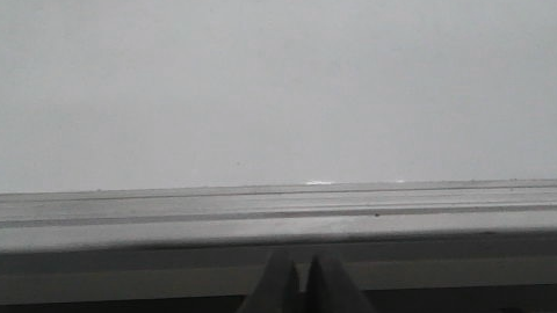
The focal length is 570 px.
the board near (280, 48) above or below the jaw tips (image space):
Above.
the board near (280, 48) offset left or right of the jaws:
Left by 0.6 centimeters.
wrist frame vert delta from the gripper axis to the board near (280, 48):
Up by 2.9 centimeters.
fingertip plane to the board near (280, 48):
9.6 centimeters.
